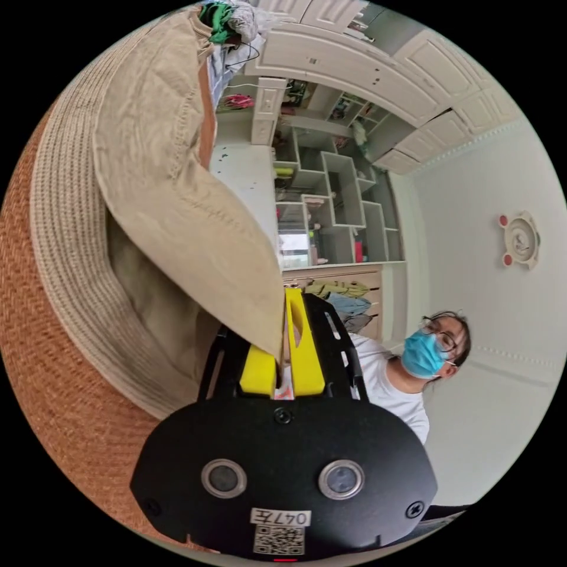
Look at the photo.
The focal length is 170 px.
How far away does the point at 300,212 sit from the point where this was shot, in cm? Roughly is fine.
I'd say 232 cm.
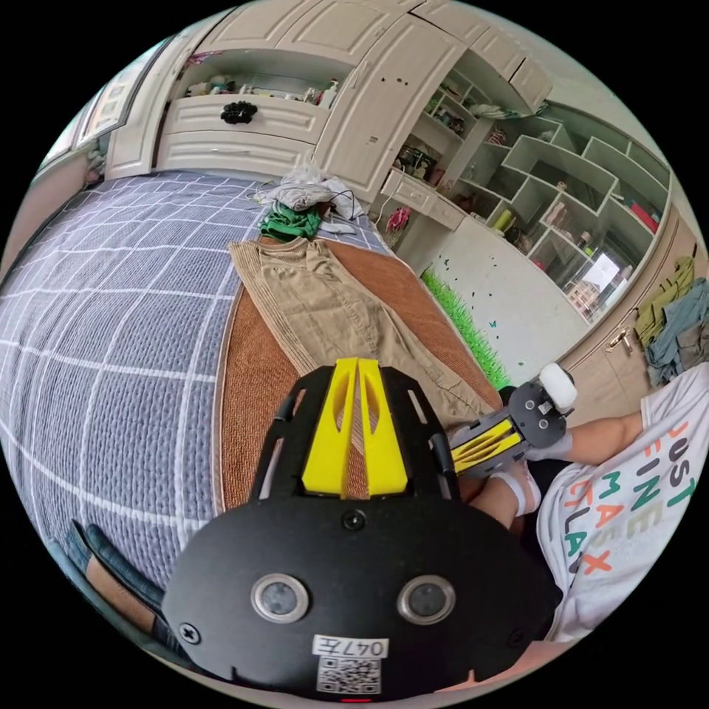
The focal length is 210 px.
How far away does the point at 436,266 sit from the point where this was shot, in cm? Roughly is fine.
I'd say 256 cm.
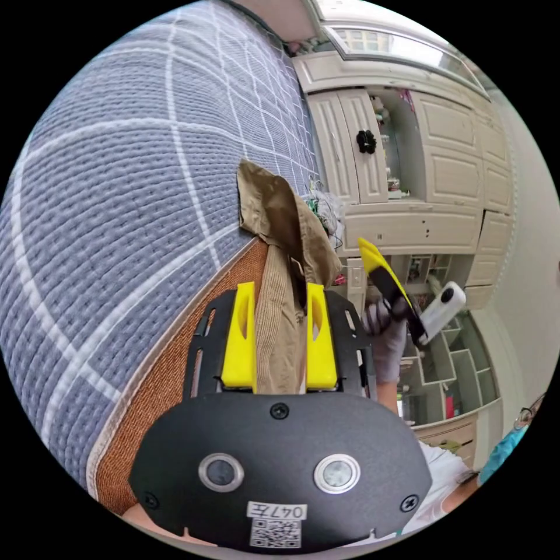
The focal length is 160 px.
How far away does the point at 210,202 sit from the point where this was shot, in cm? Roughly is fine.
I'd say 30 cm.
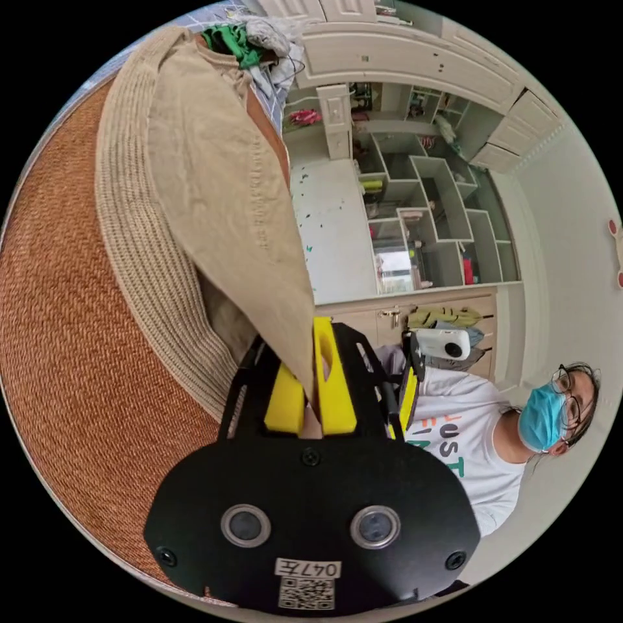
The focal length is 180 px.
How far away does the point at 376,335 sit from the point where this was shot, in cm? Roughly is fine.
I'd say 230 cm.
